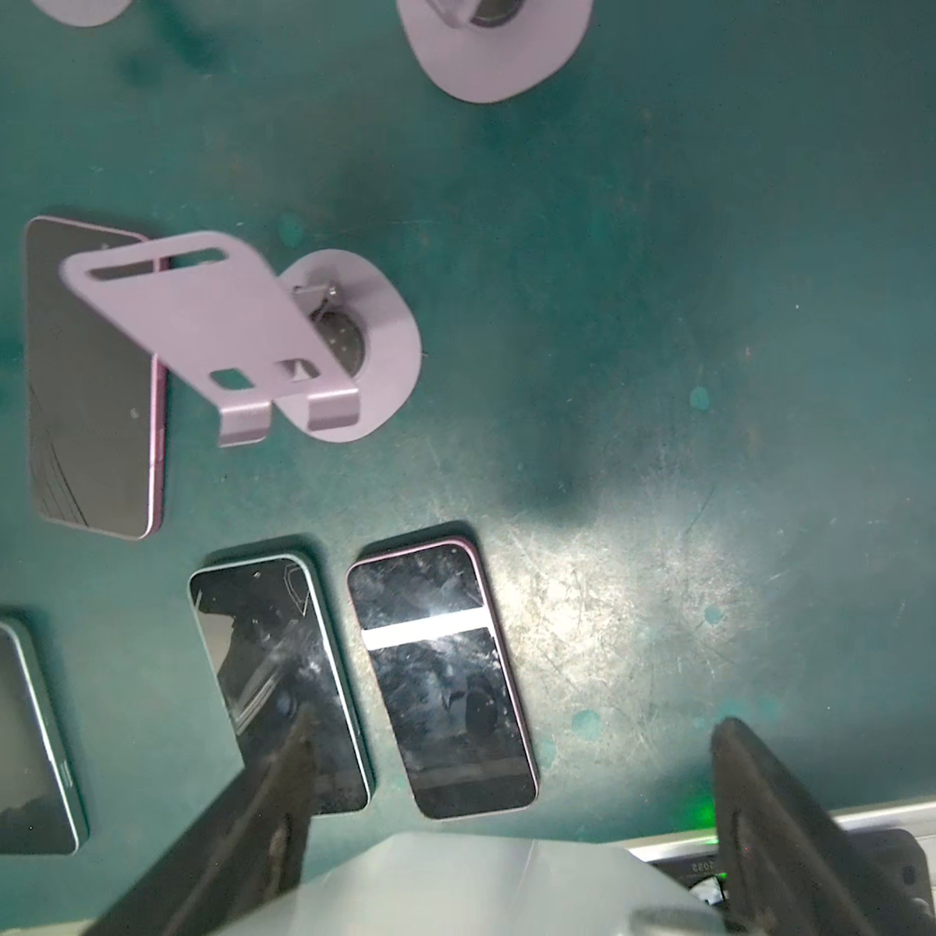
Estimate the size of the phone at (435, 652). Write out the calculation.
True size ≈ 14.7 cm
Endpoints: (407, 549), (479, 813)
Size in the image = √((479 − 407)² + (813 − 549)²) = 274 px
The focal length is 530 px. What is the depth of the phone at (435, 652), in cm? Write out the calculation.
Depth = focal length × true size ÷ size in the image = 530 × 14.7 ÷ 274 = 28.4 cm
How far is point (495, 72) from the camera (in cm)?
23.3
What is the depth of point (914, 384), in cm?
24.0
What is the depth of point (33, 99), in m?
0.255
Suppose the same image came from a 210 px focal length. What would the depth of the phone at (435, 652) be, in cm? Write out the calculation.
Depth = focal length × true size ÷ size in the image = 210 × 14.7 ÷ 274 = 11.3 cm
